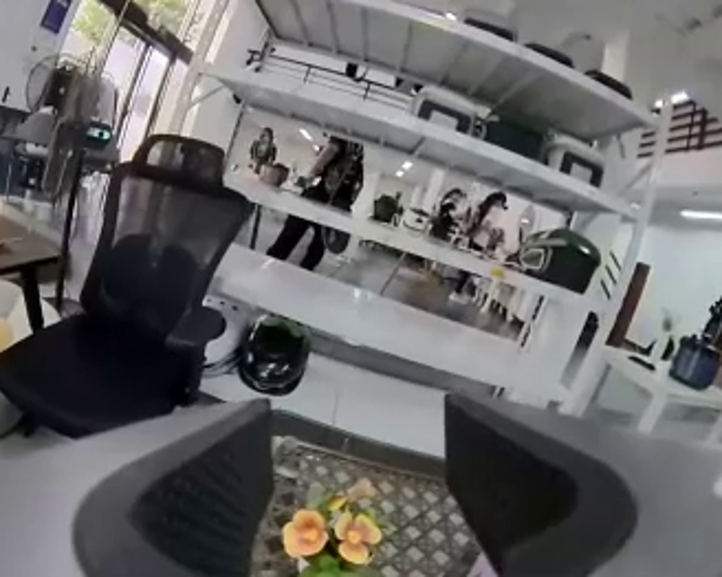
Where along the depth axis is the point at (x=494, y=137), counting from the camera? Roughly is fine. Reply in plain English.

It's 1.2 metres away.

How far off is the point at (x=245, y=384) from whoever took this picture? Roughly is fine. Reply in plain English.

Depth: 1.4 metres.

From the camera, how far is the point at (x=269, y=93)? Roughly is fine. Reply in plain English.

It's 1.1 metres away.

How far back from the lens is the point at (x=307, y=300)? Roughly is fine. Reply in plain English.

1.4 metres, roughly.

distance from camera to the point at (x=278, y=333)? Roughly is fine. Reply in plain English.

Somewhere near 1.5 metres.

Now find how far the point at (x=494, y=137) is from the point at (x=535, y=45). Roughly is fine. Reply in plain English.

About 0.6 metres, straight-line.

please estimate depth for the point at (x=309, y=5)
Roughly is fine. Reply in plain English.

Roughly 1.1 metres.

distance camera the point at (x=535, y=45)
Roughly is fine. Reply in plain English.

Roughly 1.2 metres.

